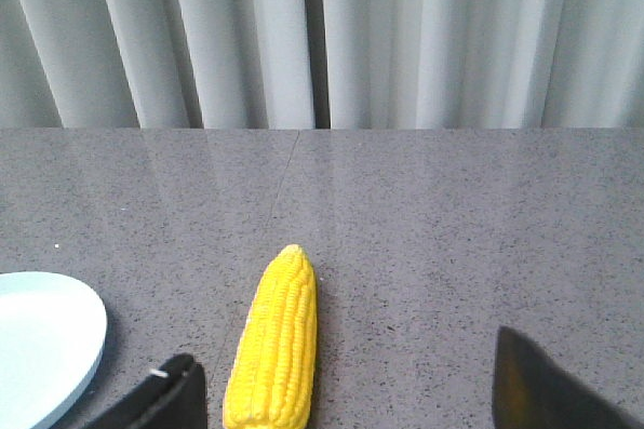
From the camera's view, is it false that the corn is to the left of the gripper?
no
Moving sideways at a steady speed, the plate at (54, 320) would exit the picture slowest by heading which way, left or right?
right
